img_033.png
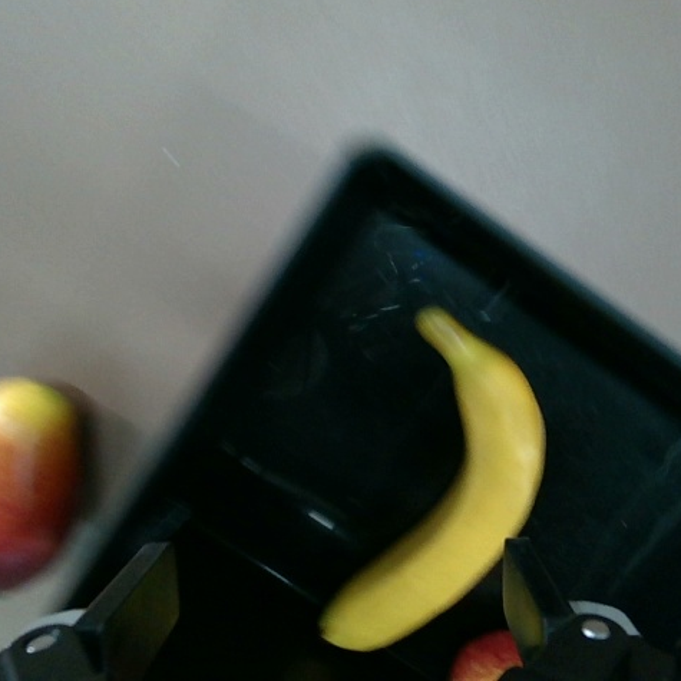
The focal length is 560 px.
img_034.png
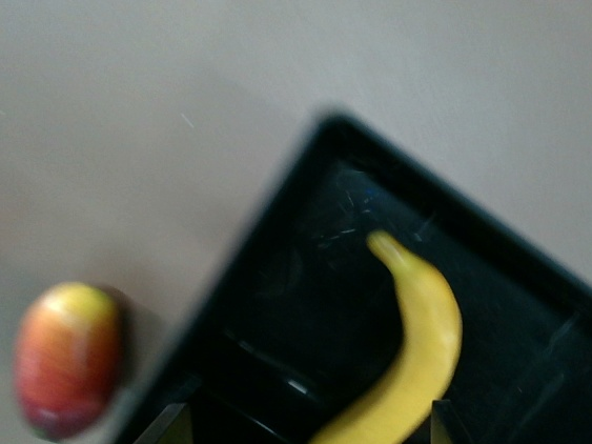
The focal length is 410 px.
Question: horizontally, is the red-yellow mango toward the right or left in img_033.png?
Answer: left

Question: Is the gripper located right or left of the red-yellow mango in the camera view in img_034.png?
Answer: right

